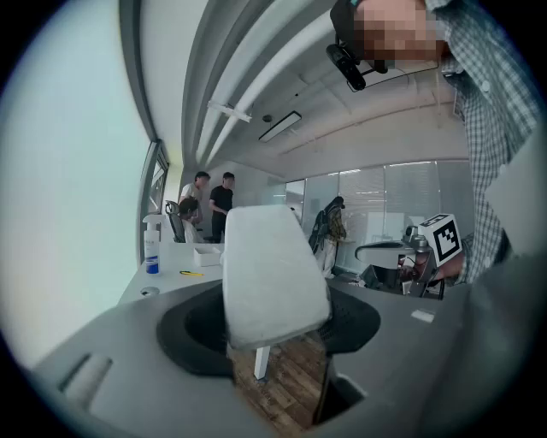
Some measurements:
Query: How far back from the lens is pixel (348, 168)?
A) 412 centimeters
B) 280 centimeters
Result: B
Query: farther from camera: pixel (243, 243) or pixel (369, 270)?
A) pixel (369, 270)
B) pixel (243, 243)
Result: A
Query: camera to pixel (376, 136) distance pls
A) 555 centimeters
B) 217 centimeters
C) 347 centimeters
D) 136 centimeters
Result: B
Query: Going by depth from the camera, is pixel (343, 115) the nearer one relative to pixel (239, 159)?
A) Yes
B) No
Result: A
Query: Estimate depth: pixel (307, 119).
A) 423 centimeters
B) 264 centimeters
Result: B
